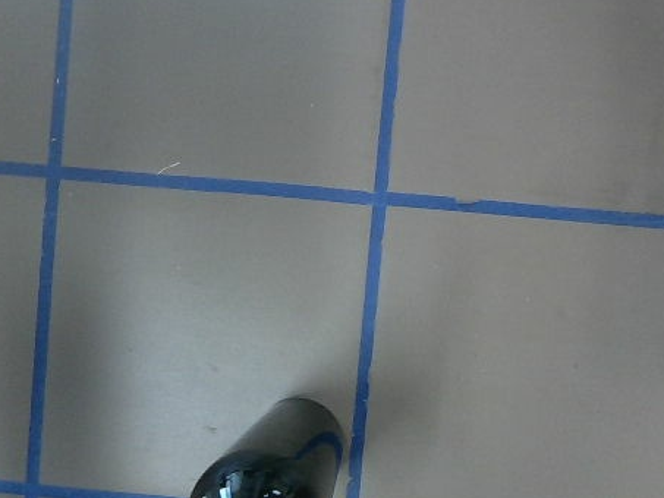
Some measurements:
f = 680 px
(1) Tell me if point (468, 57) is nearer to the camera than 90 centimeters.
Solution: yep
(2) Please estimate how far point (551, 179) lies from point (468, 57).
Solution: roughly 10.6 centimeters
(3) Which sits further from the lens, point (285, 482) or point (110, 12)?
Solution: point (110, 12)
(4) Tell me how far into the scene point (52, 346) sits, measured from the camera.
Solution: roughly 51.9 centimeters
(5) Estimate how far from the lens point (400, 106) is.
Solution: roughly 49.1 centimeters
(6) Give an estimate of the distance between point (52, 346) and point (285, 482).
Solution: roughly 25.9 centimeters
